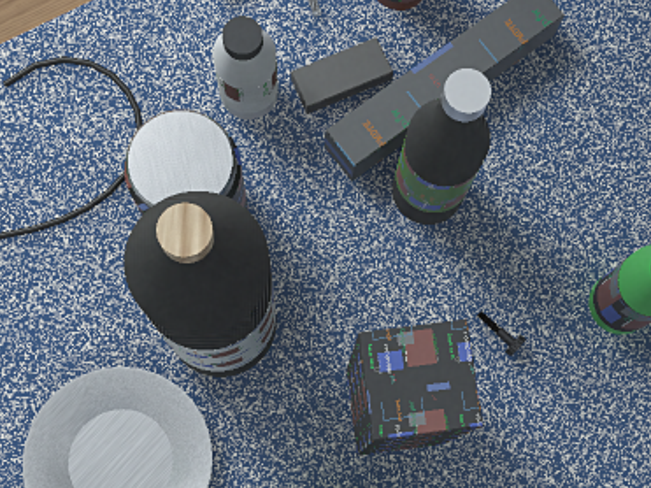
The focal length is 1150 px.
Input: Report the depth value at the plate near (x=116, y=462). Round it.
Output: 90 centimeters
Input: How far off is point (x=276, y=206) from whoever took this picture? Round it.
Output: 95 centimeters
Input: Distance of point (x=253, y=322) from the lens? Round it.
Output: 74 centimeters
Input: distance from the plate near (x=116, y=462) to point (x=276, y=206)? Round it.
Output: 24 centimeters
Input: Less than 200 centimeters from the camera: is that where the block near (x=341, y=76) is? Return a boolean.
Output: true
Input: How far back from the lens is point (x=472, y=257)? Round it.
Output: 94 centimeters
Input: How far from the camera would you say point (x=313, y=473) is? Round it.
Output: 90 centimeters
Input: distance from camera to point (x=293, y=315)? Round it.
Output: 93 centimeters
